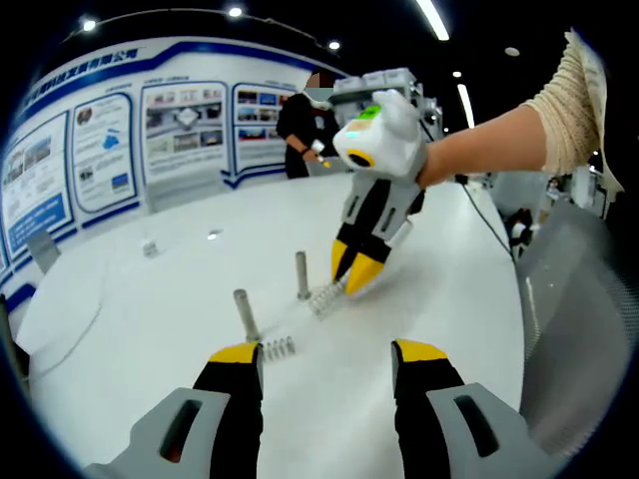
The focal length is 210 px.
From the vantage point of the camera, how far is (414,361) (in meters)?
0.08

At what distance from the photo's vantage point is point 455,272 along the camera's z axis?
0.922 ft

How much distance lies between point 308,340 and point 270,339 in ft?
0.12

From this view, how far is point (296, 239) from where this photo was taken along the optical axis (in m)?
0.41

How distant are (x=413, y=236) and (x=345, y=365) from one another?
32.9 centimetres

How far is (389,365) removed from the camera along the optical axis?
0.16 m

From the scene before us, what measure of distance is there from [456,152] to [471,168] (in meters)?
0.03

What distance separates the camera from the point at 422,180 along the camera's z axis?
0.19m

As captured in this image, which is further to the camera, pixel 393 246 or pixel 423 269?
pixel 423 269

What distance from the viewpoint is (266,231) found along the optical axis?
0.46 m

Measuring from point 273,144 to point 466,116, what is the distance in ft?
11.72

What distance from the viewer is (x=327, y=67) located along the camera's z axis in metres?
2.52

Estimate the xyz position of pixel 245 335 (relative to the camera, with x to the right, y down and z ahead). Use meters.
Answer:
(-0.079, 0.092, 0.190)

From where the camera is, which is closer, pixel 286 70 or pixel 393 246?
pixel 393 246

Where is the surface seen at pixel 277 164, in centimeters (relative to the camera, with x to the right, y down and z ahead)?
(-58.6, -101.3, 249.6)

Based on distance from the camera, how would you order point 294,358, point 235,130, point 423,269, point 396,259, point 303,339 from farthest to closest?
point 235,130 → point 396,259 → point 423,269 → point 303,339 → point 294,358

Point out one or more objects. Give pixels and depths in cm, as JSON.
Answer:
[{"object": "loose spring", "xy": [279, 348], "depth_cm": 17.8}]

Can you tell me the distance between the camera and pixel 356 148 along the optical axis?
164 millimetres
